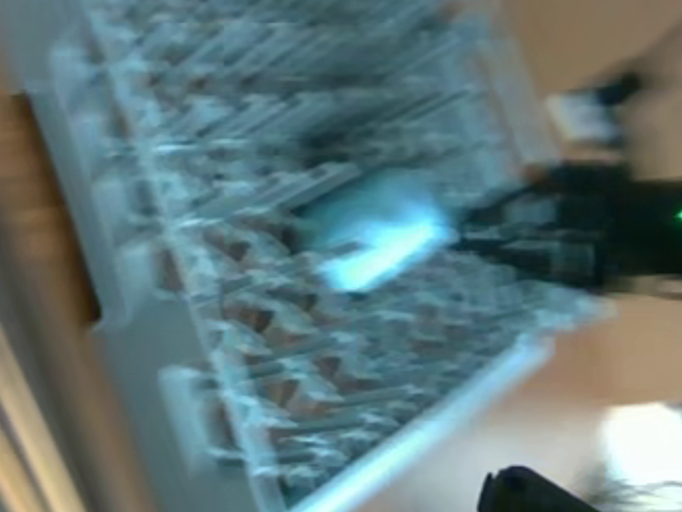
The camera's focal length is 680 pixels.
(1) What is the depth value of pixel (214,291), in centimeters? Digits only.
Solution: 45.6
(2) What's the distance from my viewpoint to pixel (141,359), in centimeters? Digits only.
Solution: 36.3
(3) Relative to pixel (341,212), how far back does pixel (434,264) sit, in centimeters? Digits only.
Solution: 15.7
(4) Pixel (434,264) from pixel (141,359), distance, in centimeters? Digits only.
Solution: 36.4
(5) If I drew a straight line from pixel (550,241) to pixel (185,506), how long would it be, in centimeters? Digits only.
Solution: 25.1
